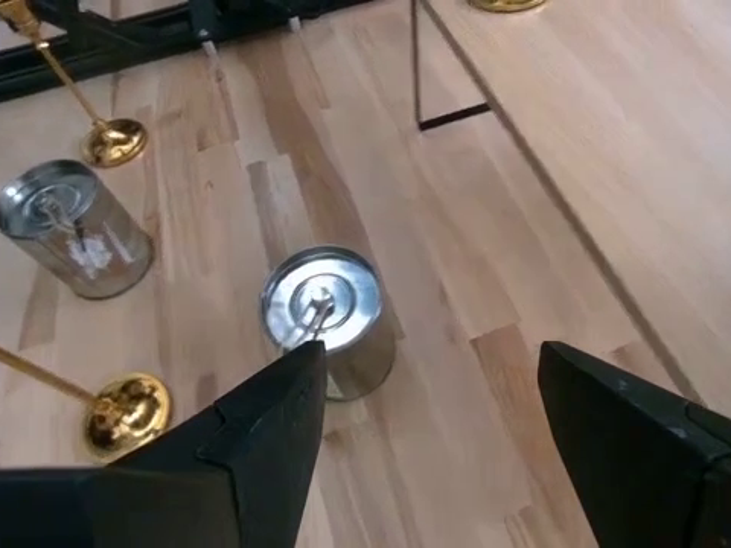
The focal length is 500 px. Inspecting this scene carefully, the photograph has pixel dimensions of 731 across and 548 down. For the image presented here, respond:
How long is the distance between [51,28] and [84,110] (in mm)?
188

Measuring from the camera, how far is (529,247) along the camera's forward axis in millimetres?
403

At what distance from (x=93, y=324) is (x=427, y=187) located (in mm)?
309

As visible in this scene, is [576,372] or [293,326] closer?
[576,372]

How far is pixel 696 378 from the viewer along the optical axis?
191 mm

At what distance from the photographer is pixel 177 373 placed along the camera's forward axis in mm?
388

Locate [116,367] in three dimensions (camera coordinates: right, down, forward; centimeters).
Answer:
(-19.5, 7.4, 39.8)

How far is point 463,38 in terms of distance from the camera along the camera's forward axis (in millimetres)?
322

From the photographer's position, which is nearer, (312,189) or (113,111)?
(312,189)

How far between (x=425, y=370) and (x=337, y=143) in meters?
0.252

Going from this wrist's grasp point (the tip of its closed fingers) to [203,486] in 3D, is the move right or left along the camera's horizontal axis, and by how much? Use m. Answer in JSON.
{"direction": "left", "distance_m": 0.034}

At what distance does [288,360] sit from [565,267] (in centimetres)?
34.4

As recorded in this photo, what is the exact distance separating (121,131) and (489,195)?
0.390 m

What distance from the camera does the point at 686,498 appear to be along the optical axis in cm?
5.9

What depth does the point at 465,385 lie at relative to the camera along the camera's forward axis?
1.152 ft

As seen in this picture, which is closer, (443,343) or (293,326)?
(293,326)

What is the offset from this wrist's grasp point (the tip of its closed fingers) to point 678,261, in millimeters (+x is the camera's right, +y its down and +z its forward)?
(127, -25, 110)

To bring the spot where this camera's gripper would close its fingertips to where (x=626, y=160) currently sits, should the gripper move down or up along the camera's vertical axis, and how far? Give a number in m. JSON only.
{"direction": "up", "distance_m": 0.079}

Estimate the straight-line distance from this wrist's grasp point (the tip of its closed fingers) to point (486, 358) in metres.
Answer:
0.265

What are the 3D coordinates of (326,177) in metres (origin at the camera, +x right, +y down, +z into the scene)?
(-0.036, -0.092, 0.474)

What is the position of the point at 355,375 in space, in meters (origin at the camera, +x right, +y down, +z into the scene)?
(-0.006, 0.066, 0.320)

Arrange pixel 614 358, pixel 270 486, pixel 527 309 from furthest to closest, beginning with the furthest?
pixel 527 309, pixel 614 358, pixel 270 486

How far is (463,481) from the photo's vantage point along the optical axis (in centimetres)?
31.8

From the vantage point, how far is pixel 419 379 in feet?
1.176

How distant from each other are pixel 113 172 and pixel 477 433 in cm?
43.6

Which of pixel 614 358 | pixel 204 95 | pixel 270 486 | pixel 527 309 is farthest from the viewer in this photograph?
pixel 204 95

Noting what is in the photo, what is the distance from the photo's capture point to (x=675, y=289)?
0.211 meters
